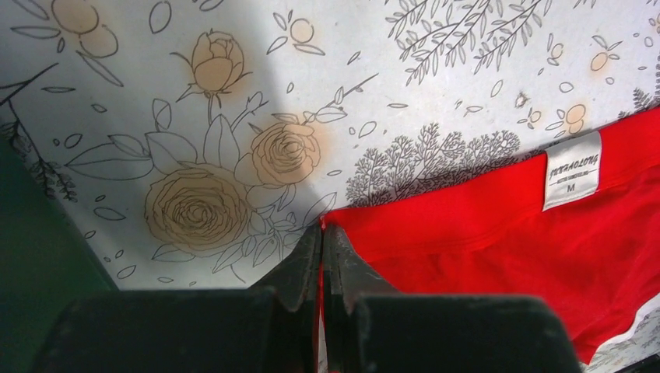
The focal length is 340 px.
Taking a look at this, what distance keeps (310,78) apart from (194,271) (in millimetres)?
94

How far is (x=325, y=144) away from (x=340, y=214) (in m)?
0.03

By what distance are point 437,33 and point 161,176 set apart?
11.4cm

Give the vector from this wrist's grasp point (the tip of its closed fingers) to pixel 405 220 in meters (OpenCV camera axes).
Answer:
(0.037, -0.004, 0.008)

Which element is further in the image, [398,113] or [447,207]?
[447,207]

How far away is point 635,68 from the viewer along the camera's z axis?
0.519 feet

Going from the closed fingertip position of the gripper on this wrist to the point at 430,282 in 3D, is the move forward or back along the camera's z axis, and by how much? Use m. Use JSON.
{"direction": "forward", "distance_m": 0.032}

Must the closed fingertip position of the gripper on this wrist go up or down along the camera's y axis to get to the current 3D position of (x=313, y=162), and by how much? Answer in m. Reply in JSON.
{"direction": "up", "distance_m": 0.030}

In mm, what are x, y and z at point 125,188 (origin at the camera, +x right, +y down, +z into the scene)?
(-73, -1, 118)

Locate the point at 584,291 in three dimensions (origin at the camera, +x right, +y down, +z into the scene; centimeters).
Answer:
(16.5, 6.6, 21.5)

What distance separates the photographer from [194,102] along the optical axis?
111mm

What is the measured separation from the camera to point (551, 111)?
156 millimetres

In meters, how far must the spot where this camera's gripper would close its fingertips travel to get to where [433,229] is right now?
0.05

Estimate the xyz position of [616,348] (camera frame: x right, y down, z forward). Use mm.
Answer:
(275, 153, 320)

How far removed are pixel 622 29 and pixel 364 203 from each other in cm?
13.6

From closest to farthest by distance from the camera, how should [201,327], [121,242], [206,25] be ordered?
[201,327]
[206,25]
[121,242]

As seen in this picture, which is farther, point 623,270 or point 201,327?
point 623,270

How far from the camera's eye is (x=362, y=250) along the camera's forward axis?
158 millimetres

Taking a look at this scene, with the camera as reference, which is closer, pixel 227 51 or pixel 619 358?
pixel 227 51

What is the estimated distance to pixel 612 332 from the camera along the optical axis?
0.27m

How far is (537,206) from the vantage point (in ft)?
0.58

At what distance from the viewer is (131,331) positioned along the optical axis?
3.1 centimetres

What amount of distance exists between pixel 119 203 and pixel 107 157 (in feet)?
0.06

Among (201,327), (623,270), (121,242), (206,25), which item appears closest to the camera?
(201,327)

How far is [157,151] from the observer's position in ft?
0.38

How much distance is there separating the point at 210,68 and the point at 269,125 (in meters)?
0.03

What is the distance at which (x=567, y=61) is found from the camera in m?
0.14
